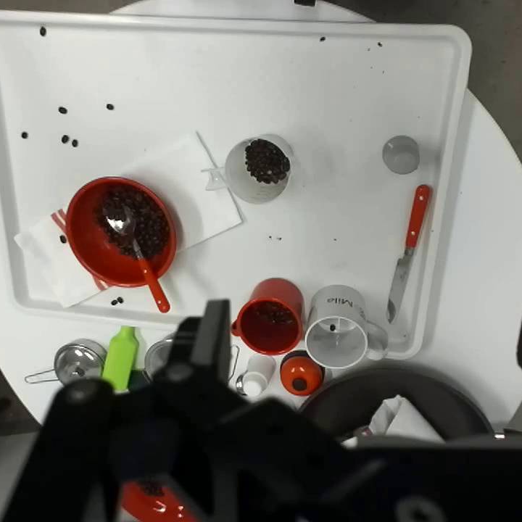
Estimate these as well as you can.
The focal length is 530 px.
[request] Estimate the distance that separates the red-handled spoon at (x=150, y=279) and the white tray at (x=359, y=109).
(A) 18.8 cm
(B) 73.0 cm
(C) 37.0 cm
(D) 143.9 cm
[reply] (C) 37.0 cm
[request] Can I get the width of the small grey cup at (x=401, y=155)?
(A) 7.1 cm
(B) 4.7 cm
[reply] (B) 4.7 cm
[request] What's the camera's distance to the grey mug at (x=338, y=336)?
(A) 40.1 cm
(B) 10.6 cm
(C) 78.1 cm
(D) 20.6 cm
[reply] (C) 78.1 cm
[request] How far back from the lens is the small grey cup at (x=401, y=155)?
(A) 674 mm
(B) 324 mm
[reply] (A) 674 mm
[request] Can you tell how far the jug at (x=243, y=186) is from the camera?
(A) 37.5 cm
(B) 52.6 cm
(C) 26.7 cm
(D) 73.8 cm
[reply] (D) 73.8 cm
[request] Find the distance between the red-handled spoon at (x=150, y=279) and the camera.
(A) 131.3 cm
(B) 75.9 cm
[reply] (B) 75.9 cm
